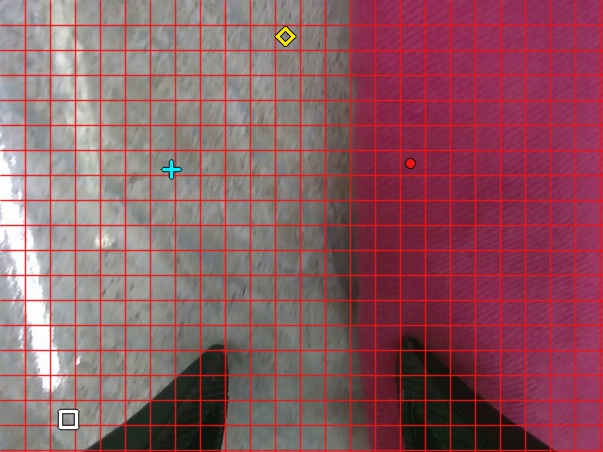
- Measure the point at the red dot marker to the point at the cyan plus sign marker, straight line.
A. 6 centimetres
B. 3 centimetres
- A. 6 centimetres
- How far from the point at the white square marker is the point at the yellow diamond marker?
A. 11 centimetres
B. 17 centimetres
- A. 11 centimetres
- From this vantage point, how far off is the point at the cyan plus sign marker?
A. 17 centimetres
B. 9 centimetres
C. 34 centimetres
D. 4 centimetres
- B. 9 centimetres
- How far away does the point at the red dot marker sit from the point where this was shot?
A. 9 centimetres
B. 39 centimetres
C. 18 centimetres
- A. 9 centimetres
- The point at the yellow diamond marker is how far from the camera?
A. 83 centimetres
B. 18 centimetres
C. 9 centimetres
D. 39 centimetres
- C. 9 centimetres
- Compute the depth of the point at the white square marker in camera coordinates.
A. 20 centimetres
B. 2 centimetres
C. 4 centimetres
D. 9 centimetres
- D. 9 centimetres
